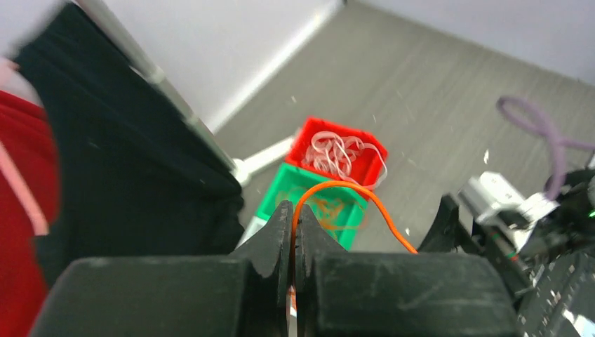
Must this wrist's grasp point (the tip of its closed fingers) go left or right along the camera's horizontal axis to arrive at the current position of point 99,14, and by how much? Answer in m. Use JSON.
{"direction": "left", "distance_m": 0.183}

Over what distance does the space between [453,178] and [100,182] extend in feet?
1.995

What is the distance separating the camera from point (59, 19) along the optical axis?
33.9cm

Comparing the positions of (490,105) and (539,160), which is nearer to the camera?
(539,160)

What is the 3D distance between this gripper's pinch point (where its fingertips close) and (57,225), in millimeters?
256

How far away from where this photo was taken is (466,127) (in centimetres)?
66.2

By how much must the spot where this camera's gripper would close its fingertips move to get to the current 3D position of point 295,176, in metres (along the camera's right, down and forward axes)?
(-0.002, -0.005, 0.471)

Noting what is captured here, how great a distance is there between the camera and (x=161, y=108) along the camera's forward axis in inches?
17.63

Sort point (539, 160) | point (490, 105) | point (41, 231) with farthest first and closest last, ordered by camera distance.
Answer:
point (490, 105)
point (539, 160)
point (41, 231)

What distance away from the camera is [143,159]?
0.446m

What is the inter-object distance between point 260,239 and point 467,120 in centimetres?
70.5

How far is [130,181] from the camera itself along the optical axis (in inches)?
16.79

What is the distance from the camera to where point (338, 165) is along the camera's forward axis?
2.132 feet

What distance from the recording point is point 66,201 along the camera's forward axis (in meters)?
0.299

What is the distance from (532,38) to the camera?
0.678 metres

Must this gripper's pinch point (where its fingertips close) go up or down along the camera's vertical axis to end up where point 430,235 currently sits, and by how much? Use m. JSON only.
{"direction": "down", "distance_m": 0.064}

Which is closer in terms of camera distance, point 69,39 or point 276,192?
point 69,39

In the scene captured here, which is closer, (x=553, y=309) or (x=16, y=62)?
(x=16, y=62)

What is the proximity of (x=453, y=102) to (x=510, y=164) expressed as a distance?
18.3cm

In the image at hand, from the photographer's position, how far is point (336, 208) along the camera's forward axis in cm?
62.7

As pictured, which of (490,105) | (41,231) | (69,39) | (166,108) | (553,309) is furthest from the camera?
(490,105)

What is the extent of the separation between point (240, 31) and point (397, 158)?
46.1cm

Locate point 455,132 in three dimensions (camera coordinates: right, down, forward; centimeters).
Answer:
(34.6, -8.3, 66.1)

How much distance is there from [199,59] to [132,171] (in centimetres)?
33.3

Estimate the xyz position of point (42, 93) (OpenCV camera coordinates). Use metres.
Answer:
(-0.267, -0.080, 0.314)

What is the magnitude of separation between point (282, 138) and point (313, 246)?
0.653m

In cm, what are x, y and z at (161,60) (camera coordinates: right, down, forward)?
(-26.8, -21.6, 59.3)
